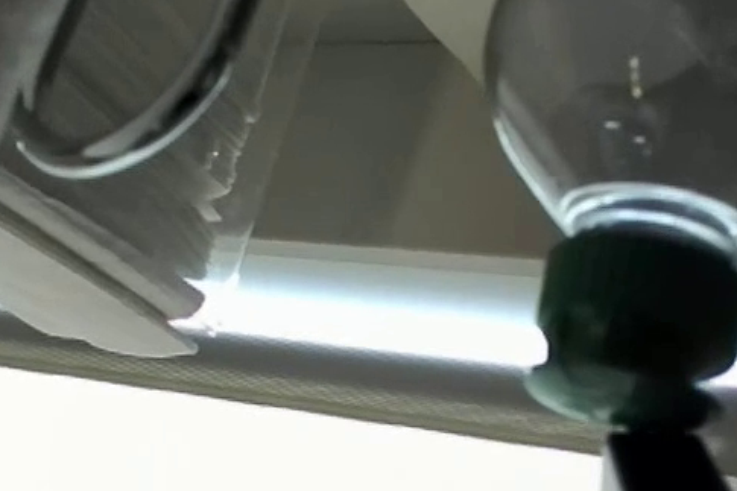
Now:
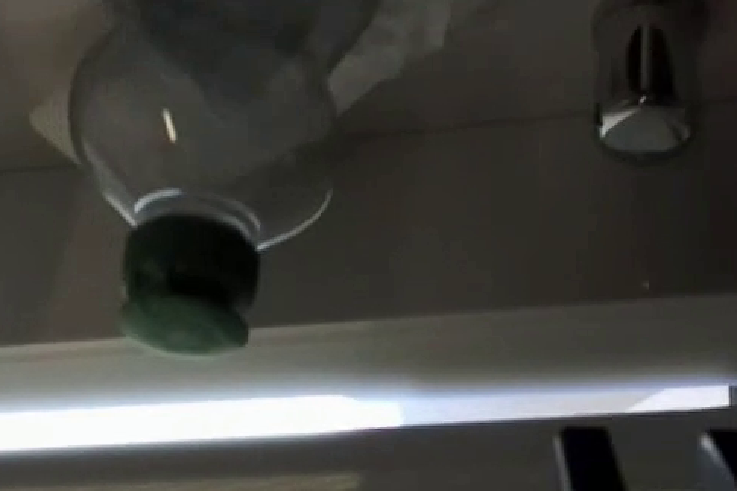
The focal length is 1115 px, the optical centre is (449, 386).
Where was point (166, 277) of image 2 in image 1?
[605, 331]
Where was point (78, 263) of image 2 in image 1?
[435, 160]
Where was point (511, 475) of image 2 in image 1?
out of view
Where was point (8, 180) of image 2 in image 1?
[370, 53]
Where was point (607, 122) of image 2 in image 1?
out of view
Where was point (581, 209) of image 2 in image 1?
out of view
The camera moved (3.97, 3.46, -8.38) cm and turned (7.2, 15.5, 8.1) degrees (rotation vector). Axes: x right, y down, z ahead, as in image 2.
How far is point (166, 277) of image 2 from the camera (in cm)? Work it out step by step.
Match in image 1: (605, 331)
Lens distortion: small
Without the rotation = (605, 331) rotated by (-7.2, -15.5, -8.1) degrees = (303, 472)
Parallax in y = 472 - 277 = 195 px
Pixels from centre = 472 - 386 = 86 px
Depth = (focal length × move down - pixels from centre × move ahead) / parallax = (1115 × 3.46 - 86 × (-8.38)) / 195 = (3857.9 - (-720.68)) / 195 = 4578.58 / 195 = 23.5 cm
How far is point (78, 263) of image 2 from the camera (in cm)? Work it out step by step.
Match in image 1: (435, 160)
Lens distortion: small
Without the rotation = (435, 160) rotated by (-7.2, -15.5, -8.1) degrees = (105, 323)
Parallax in y = 323 - 263 = 60 px
Pixels from centre = 323 - 386 = -63 px
Depth = (focal length × move down - pixels from centre × move ahead) / parallax = (1115 × 3.46 - (-63) × (-8.38)) / 60 = (3857.9 - 527.94) / 60 = 3329.96 / 60 = 55.5 cm
